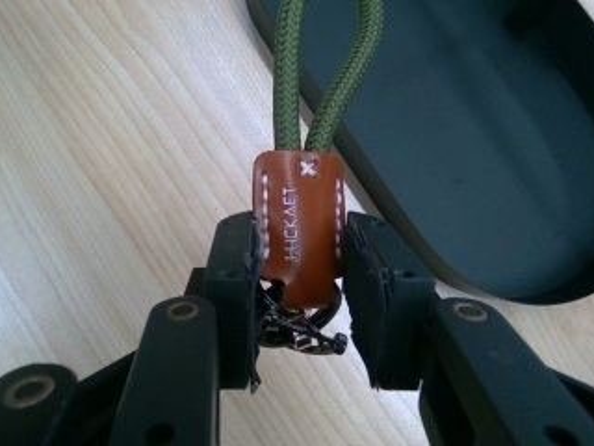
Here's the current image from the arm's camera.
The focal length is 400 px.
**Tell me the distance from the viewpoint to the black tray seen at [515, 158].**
25.4 cm

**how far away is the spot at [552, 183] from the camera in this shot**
25.5 cm

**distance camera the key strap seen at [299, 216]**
9.9 cm

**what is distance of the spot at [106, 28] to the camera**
23.2 cm

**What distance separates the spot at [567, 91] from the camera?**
26.4 cm

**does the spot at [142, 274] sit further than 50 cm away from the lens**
no

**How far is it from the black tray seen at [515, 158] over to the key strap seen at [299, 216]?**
20.7 cm

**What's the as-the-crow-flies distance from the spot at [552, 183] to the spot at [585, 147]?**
3.2 cm

